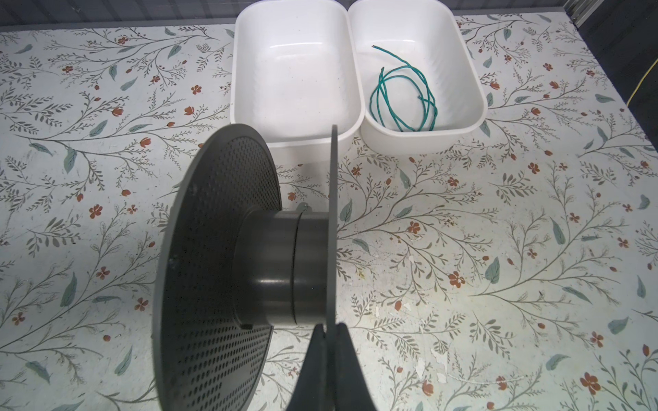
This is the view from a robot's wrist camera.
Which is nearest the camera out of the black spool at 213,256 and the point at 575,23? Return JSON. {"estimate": "black spool at 213,256"}
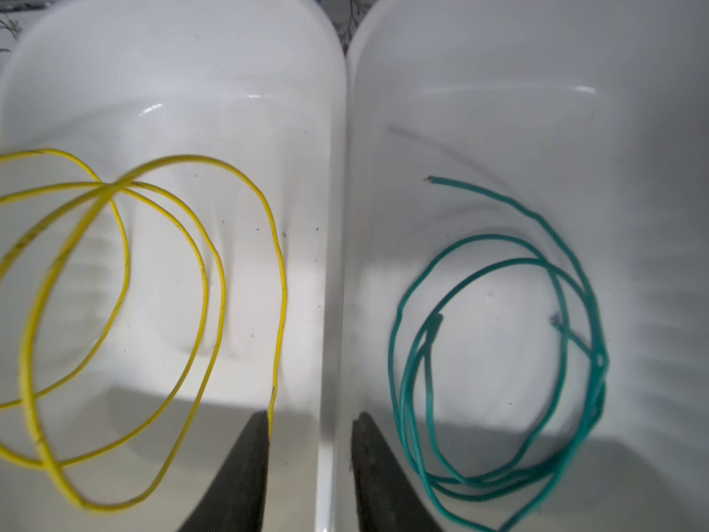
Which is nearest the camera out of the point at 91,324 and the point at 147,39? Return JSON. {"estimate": "point at 147,39"}
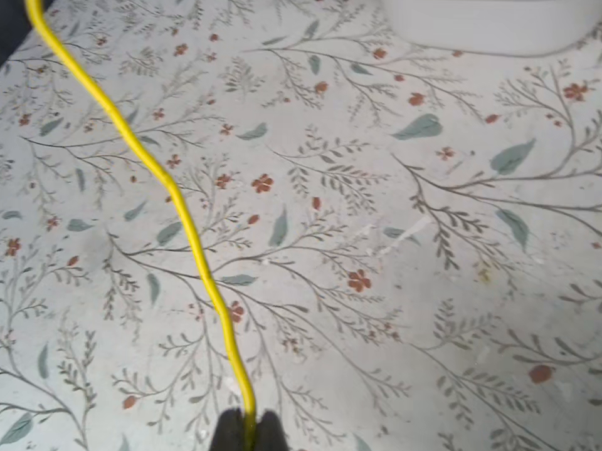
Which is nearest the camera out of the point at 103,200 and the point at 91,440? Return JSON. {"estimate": "point at 91,440"}
